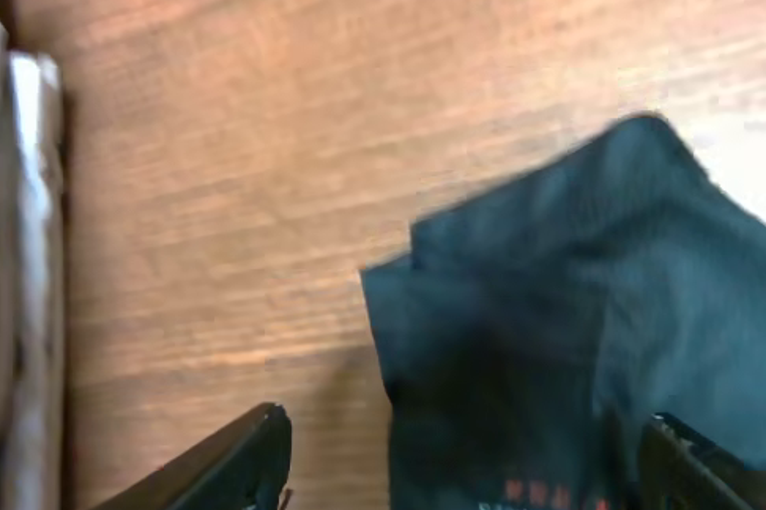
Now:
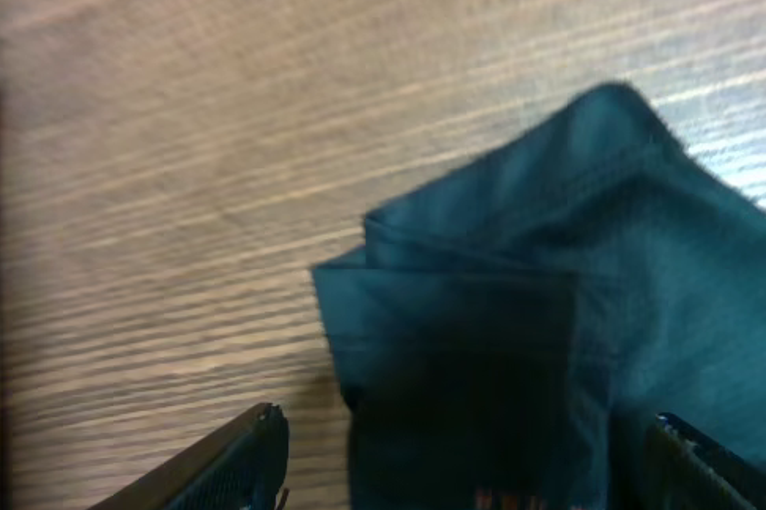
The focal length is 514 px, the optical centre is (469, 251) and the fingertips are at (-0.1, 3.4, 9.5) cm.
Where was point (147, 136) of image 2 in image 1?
[212, 145]
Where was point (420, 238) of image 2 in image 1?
[461, 247]
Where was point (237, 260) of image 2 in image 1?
[290, 261]
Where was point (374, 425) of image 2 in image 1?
[413, 416]
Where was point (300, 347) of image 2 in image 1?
[346, 343]
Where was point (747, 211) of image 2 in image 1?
[765, 236]
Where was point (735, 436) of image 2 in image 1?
[741, 440]
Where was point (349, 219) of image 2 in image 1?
[396, 227]
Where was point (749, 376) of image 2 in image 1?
[758, 386]
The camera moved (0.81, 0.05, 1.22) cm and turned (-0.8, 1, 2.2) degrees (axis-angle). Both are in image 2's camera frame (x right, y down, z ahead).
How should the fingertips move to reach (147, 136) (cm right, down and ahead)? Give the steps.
Same point in image 1: (212, 145)
Lens distortion: small
Without the rotation = (212, 145) rotated by (0.8, -1, -2.2) degrees = (196, 147)
Shift in x = 196 − 147 = 49 px
Pixels from centre = 196 − 469 = -273 px
Depth = (focal length × move right − pixels from centre × move ahead) ÷ shift = (514 × 0.81 − (-273) × 1.22) ÷ 49 = (416.34 − (-333.06)) ÷ 49 = 749.4 ÷ 49 = 15.3 cm
Right of the camera = (x − centre x) × depth ÷ focal length = (147 − 469) × 15.3 ÷ 514 = -9.6 cm
Down from the camera = (y − centre y) × depth ÷ focal length = (136 − 251) × 15.3 ÷ 514 = -3.4 cm
From the fingertips = (right, down, depth) − fingertips = (-9.6, -3.4, 15.3) − (-0.1, 3.4, 9.5) = (-9.5, -6.8, 5.8) cm
Between the fingers? no
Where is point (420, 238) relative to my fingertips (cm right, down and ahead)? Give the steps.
Same point in image 1: (461, 247)
Lens distortion: small
Without the rotation = (461, 247) rotated by (0.8, -1, -2.2) degrees = (452, 240)
Shift in x = 452 − 420 = 32 px
Pixels from centre = 452 − 469 = -17 px
Depth = (focal length × move right − pixels from centre × move ahead) ÷ shift = (514 × 0.81 − (-17) × 1.22) ÷ 32 = (416.34 − (-20.74)) ÷ 32 = 437.08 ÷ 32 = 13.7 cm
Right of the camera = (x − centre x) × depth ÷ focal length = (420 − 469) × 13.7 ÷ 514 = -1.3 cm
Down from the camera = (y − centre y) × depth ÷ focal length = (238 − 251) × 13.7 ÷ 514 = -0.3 cm
From the fingertips = (right, down, depth) − fingertips = (-1.3, -0.3, 13.7) − (-0.1, 3.4, 9.5) = (-1.2, -3.7, 4.2) cm
Between the fingers? no
